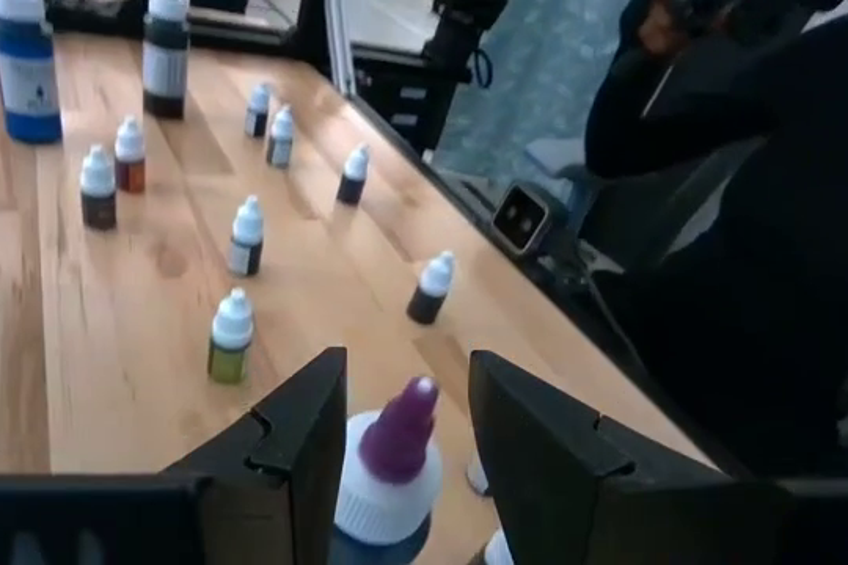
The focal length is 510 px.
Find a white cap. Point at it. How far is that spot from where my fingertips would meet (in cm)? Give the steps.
Where the fingertips would meet: at (417, 376), depth ≈ 11.0 cm
White cap: at (96, 165), depth ≈ 28.5 cm
Forward = object depth - fingertip depth = 28.5 - 11.0 = 17.5 cm
Right of the fingertips ≈ -16.5 cm
Down from the fingertips ≈ -8.8 cm
Straight-line distance = sqrt(forward^2 + right^2 + down^2) = sqrt(17.5^2 + (-16.5)^2 + (-8.8)^2) = 25.6 cm
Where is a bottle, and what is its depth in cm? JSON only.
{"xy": [19, 29], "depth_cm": 31.2}
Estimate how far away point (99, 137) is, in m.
0.382
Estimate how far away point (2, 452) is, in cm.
18.7
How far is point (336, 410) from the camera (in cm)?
8.5
